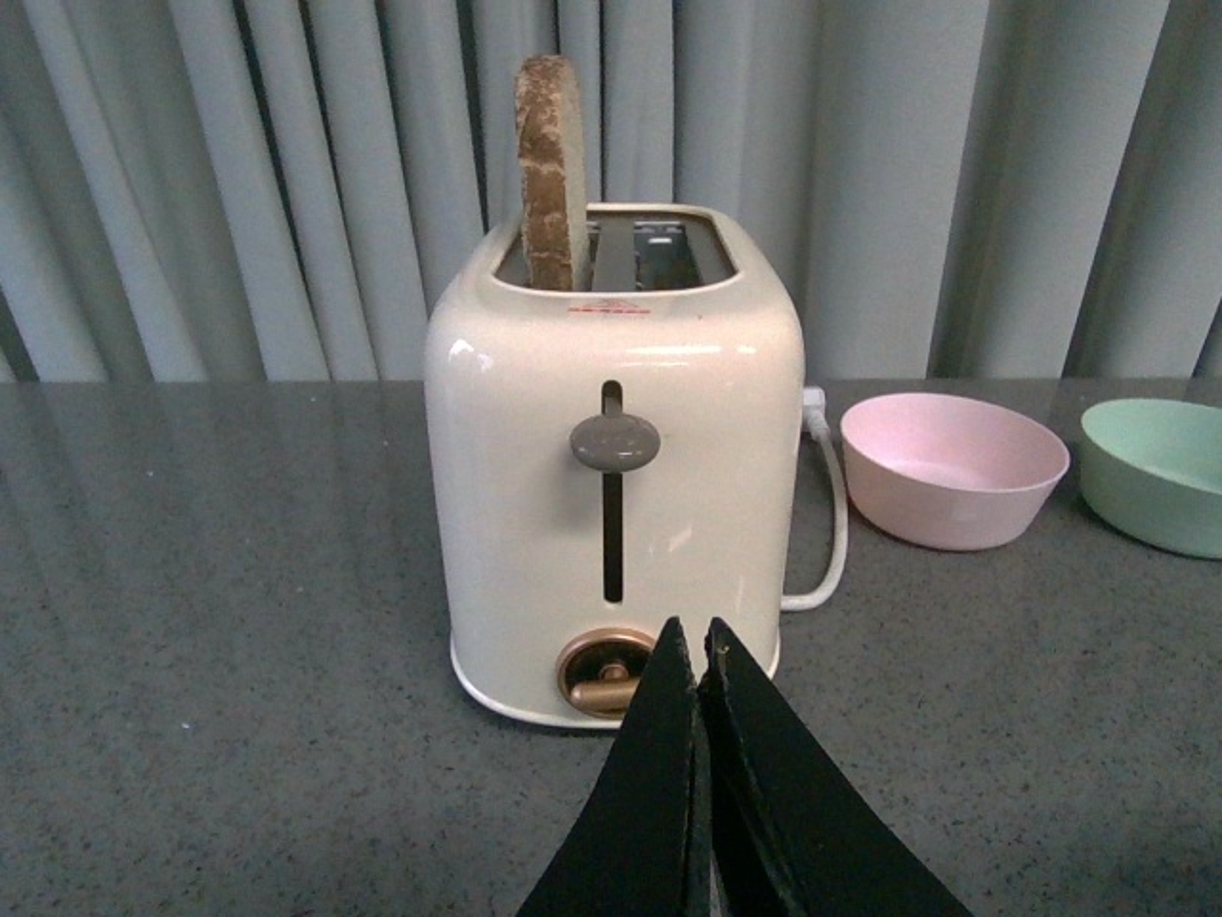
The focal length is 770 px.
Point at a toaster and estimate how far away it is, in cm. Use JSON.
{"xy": [617, 421], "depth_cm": 20.7}
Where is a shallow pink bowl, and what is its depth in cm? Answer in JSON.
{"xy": [969, 497], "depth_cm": 37.1}
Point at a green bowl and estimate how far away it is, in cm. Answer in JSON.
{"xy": [1165, 482], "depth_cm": 37.8}
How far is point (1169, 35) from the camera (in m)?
0.504
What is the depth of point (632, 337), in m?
0.219
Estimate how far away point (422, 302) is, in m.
0.589
